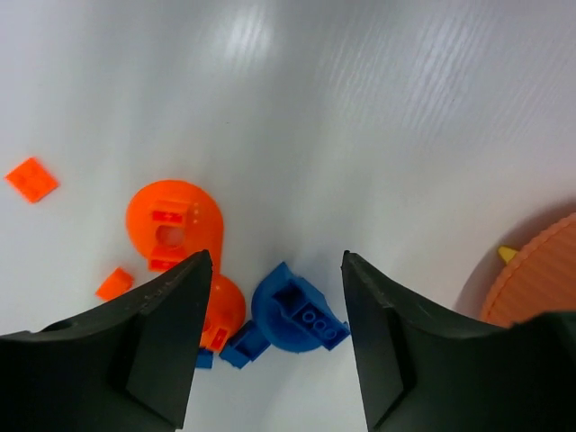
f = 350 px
Q1. Tell me the width of the small blue brick in the real world. Answer in mm.
A1. 25 mm

Q2. Tell me how far into the scene the small blue brick sits, measured from the camera. Answer in mm.
A2. 197 mm

Q3. What's the camera depth reading for the bigger orange disc, in mm?
A3. 157 mm

